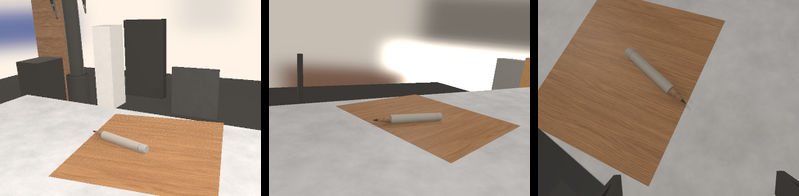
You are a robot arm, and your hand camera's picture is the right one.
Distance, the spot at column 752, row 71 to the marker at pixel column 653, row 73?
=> About 161 millimeters
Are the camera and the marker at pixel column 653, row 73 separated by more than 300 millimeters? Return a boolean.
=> True
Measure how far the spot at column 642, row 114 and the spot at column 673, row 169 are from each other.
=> About 102 millimeters
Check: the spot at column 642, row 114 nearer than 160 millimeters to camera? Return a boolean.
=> False
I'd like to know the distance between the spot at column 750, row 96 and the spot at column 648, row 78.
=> About 170 millimeters
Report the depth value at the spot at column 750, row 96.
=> About 377 millimeters
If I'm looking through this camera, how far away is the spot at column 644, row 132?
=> About 388 millimeters
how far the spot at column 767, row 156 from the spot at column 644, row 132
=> About 184 millimeters
